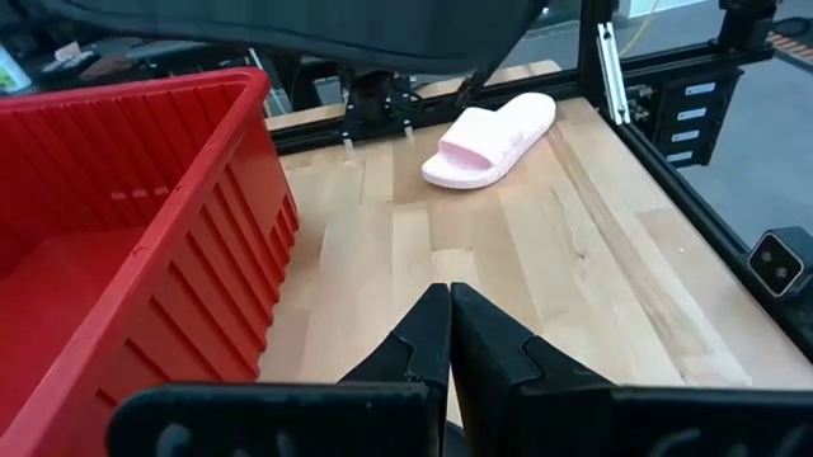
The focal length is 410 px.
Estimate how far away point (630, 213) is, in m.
0.474
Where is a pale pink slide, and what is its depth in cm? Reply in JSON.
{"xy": [489, 137], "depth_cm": 57.1}
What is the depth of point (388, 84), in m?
0.712
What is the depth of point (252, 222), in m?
0.426
